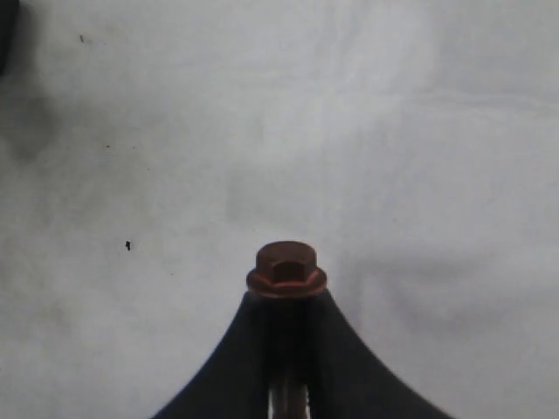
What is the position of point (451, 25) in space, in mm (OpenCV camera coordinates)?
(65, -64, 167)

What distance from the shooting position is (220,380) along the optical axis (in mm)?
75

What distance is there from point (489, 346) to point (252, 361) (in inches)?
5.51

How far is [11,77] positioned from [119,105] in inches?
1.65

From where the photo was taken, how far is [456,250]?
177 mm

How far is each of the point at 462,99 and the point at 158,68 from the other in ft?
0.39

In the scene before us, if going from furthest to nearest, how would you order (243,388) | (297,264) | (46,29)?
(46,29)
(297,264)
(243,388)

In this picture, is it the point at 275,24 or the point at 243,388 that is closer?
the point at 243,388

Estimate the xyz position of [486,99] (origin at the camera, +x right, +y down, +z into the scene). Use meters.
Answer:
(0.080, -0.036, 0.170)

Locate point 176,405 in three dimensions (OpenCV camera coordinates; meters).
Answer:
(-0.017, 0.034, 0.068)

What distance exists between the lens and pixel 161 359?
18.2cm

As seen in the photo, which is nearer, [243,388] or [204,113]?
[243,388]

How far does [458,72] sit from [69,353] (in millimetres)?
195

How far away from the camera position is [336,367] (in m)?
0.08

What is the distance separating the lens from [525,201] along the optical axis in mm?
175

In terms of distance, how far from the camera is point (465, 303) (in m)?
0.18

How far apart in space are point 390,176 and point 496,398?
10.5 centimetres

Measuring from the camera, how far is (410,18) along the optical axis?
0.547 feet

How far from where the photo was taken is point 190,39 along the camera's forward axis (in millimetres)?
168

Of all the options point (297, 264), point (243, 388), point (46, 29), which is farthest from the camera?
point (46, 29)

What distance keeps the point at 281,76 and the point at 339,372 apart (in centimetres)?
12.2

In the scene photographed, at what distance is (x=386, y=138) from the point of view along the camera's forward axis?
172 millimetres
